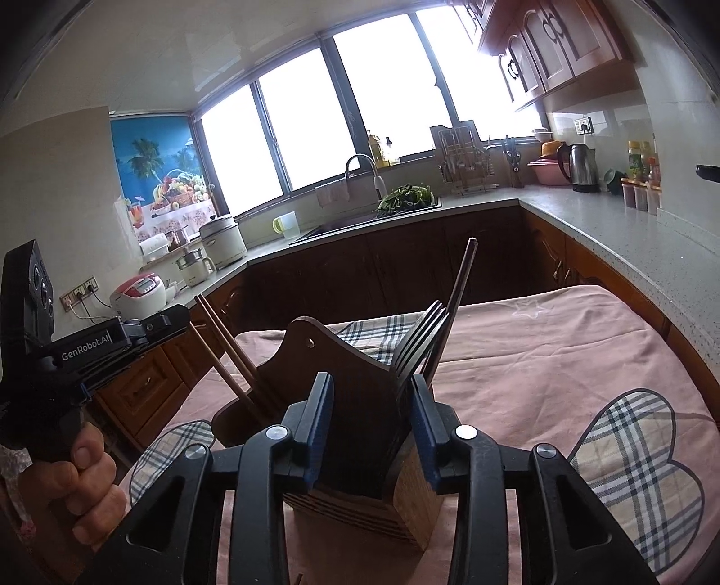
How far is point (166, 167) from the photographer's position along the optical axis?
152.3 centimetres

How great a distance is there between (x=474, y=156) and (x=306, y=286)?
1.151 metres

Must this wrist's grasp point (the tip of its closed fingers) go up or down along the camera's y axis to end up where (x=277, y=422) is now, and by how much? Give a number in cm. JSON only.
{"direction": "down", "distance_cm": 5.2}

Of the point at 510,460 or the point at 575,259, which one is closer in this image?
the point at 510,460

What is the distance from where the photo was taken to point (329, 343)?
160 mm

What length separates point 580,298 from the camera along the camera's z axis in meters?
0.359

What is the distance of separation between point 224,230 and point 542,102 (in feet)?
7.306

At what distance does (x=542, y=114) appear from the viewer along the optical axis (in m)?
1.207

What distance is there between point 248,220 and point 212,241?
0.589 meters

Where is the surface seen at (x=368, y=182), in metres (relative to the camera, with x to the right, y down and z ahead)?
(0.015, -0.780, 1.596)

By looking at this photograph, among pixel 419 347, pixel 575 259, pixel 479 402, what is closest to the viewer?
pixel 419 347

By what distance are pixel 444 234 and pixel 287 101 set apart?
1645mm

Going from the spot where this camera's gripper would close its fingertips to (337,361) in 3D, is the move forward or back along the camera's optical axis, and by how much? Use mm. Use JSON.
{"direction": "forward", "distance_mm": 32}

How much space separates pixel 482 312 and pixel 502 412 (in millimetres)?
214

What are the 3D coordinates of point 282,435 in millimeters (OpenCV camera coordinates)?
(-25, 38, 75)

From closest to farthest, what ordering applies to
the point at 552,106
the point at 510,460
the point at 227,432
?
1. the point at 510,460
2. the point at 227,432
3. the point at 552,106

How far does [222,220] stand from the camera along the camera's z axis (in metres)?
1.494

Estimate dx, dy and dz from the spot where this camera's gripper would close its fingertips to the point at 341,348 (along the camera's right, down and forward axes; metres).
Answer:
(-0.015, -0.014, 0.028)

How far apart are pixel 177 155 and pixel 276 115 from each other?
88.6cm

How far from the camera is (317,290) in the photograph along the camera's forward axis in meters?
1.442

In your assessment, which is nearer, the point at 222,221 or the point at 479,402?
the point at 479,402

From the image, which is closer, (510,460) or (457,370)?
(510,460)

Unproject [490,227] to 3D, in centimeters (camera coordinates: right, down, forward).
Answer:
(52.9, -34.8, 106.1)

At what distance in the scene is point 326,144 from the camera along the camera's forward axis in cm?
174.5

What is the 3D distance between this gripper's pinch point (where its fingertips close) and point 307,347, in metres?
0.056

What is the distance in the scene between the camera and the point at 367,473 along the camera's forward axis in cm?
13.8

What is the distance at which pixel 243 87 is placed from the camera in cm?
157.0
